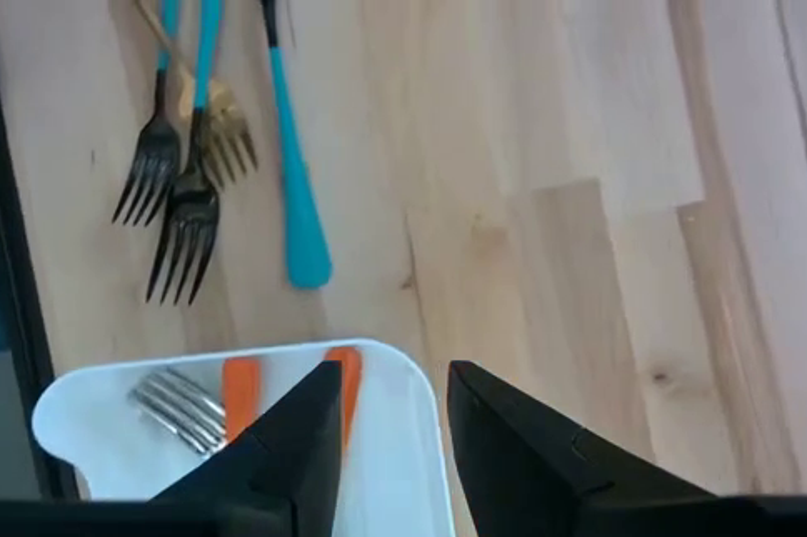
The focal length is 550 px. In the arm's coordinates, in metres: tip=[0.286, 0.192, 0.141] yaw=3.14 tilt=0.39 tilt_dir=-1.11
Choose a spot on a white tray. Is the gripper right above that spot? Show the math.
White tray: at (50, 419)
Spot straight below the gripper: (435, 333)
Gap right in the picture ≈ -0.129 m
Gap up in the picture ≈ -0.025 m
Picture right, in the arm's axes = (cos(yaw), sin(yaw)) = (cos(3.14), sin(3.14)) = (-1.000, 0.002)
Picture up, in the arm's axes = (-sin(yaw), cos(yaw)) = (-0.002, -1.000)
Move = gap right * picture right + gap up * picture up = -0.129 * (-1.000, 0.002) + (-0.025) * (-0.002, -1.000) = (0.129, 0.025) m
Goal = tip + move = (0.286, 0.192) + (0.129, 0.025) = (0.415, 0.217) m
Length of the move = sqrt(0.129^2 + 0.025^2) = 0.131 m
Lined up (within 0.02 m)? 0.131 >= 0.02, so no
